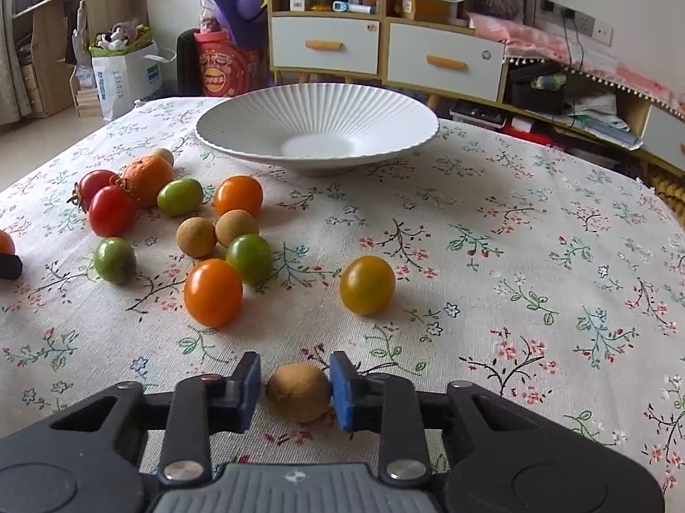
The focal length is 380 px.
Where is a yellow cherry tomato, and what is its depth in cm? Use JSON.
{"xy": [367, 284], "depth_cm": 18.6}
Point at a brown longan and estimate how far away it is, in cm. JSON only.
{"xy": [298, 392], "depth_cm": 13.9}
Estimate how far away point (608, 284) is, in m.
0.20
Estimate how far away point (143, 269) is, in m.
0.23
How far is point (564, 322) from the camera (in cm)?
17.9
